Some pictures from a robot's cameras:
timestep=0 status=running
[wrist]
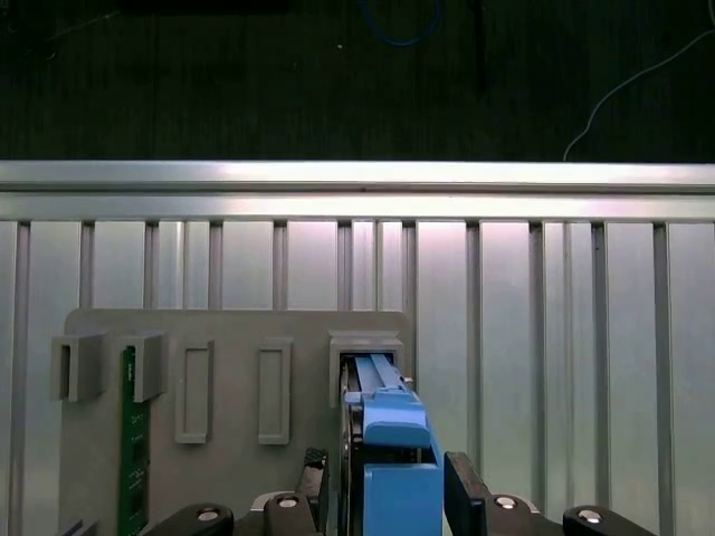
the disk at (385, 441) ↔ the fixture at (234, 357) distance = 17 centimeters
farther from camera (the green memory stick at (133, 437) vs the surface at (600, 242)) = the surface at (600, 242)
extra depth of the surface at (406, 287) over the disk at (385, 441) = 16 centimeters
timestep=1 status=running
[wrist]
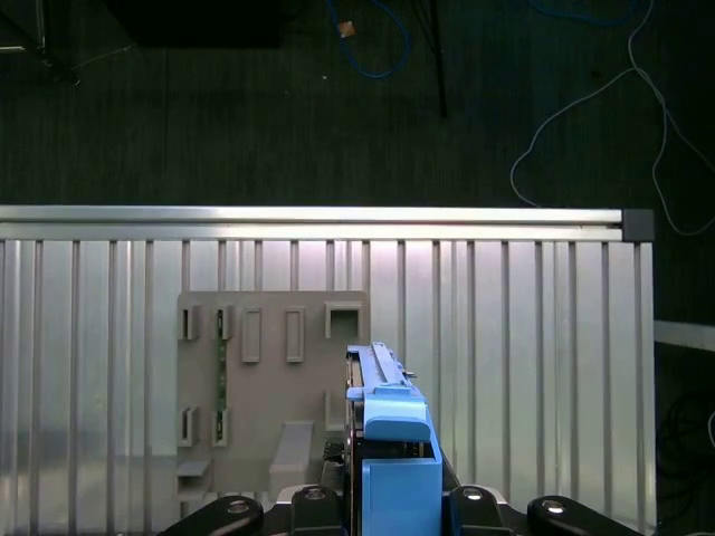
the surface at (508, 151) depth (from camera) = 136 centimeters
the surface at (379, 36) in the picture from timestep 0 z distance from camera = 111 centimeters
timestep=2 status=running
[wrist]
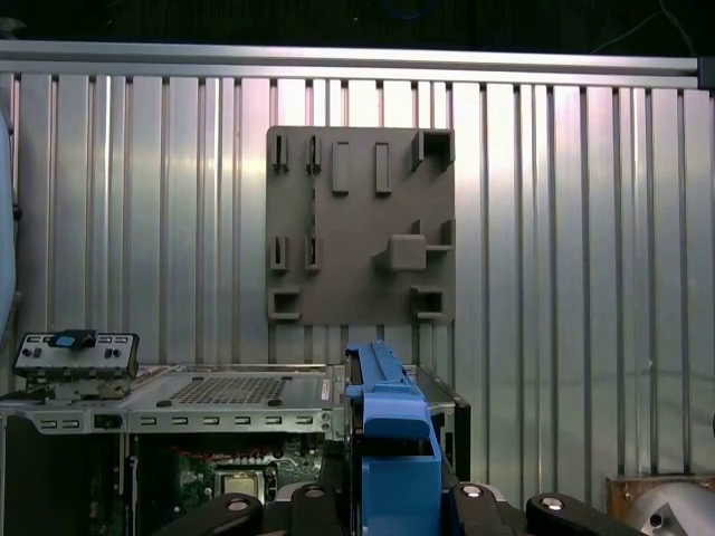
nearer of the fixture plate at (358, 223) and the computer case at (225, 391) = the computer case
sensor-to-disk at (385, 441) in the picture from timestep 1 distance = 12 centimeters
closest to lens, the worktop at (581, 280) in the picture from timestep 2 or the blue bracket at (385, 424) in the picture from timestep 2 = the blue bracket
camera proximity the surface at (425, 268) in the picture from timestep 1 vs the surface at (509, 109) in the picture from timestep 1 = the surface at (425, 268) in the picture from timestep 1
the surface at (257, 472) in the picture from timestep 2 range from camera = 46 centimeters
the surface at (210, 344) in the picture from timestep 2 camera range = 48 centimeters
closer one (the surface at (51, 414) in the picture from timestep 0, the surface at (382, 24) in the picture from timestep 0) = the surface at (51, 414) in the picture from timestep 0
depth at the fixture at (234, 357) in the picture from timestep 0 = 26 centimeters
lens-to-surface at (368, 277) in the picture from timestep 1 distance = 50 centimeters
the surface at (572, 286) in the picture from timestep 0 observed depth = 27 centimeters
